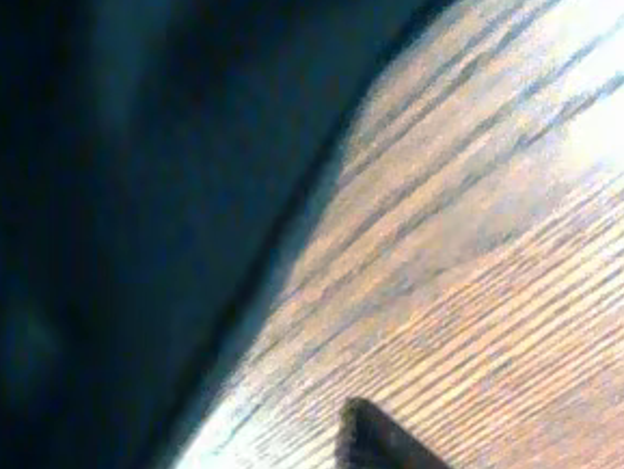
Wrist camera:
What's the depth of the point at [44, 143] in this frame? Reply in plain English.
Approximately 4.2 inches.

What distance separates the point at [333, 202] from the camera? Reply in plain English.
About 4.7 inches.

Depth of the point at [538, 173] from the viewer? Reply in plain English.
4.9 inches from the camera.

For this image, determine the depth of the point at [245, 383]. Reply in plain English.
The depth is 5.2 inches.

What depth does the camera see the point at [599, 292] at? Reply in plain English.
I'd say 5.3 inches.

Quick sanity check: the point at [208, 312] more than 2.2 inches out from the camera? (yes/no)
yes

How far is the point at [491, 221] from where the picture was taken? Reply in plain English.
5.0 inches, roughly.

